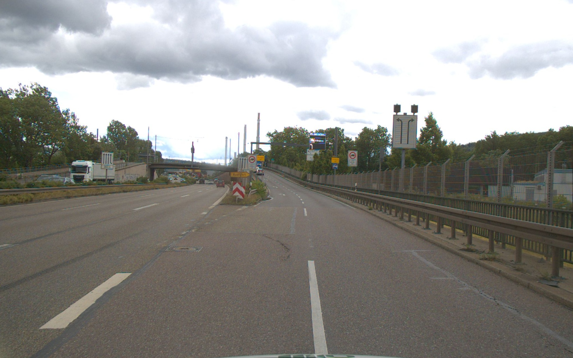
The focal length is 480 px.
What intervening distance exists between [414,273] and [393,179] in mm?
19287

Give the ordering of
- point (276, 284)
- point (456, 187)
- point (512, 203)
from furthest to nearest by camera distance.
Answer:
point (456, 187), point (512, 203), point (276, 284)

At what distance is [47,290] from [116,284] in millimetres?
877

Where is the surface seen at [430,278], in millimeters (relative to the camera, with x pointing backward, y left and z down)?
(-7742, -2243, 1570)

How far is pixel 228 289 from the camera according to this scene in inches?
263

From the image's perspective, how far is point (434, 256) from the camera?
1011cm

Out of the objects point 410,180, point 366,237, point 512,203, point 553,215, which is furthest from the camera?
point 410,180

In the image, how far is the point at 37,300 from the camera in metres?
5.95

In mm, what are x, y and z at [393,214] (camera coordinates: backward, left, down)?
(-22472, -4775, 1701)

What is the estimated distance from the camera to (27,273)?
760 cm

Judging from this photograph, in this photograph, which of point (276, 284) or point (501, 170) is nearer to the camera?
point (276, 284)

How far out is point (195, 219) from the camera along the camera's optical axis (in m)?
18.7

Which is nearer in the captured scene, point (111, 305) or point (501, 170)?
point (111, 305)

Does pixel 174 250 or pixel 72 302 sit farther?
pixel 174 250

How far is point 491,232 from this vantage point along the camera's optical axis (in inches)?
482

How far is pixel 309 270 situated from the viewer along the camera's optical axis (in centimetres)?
816

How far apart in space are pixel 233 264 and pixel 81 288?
2.75 m

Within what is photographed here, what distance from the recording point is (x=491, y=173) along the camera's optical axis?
12992 mm

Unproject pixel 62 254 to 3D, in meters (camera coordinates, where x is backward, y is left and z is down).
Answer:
(-9.55, 4.54, 1.48)

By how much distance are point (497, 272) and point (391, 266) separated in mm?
1830

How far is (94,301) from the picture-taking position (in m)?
5.87

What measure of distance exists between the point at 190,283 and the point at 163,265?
1.51 meters

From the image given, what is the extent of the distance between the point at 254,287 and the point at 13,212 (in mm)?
19204
